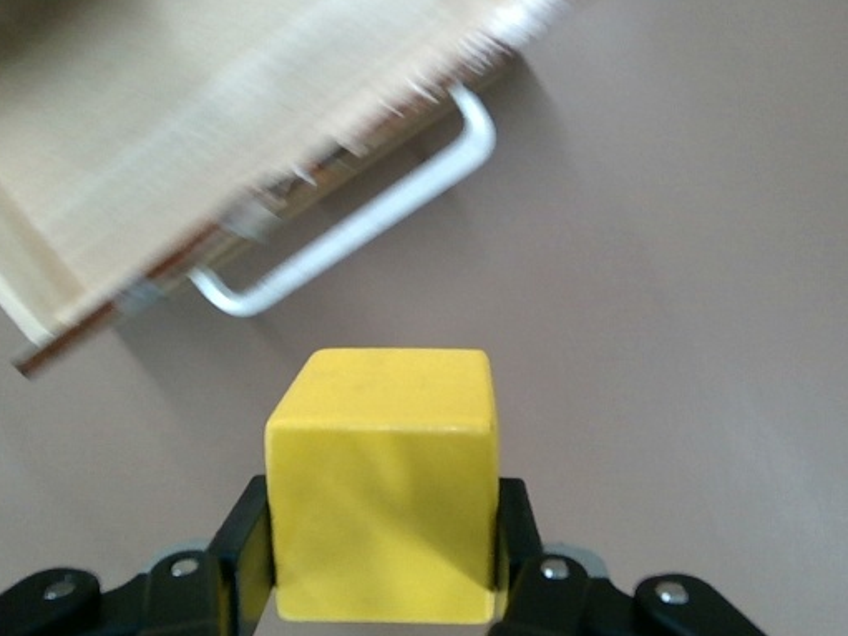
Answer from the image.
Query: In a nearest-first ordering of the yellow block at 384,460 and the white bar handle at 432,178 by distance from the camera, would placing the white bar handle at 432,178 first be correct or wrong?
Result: wrong
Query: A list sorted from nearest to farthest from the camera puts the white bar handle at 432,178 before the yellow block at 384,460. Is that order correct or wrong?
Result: wrong
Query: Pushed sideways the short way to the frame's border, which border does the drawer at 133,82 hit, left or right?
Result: left
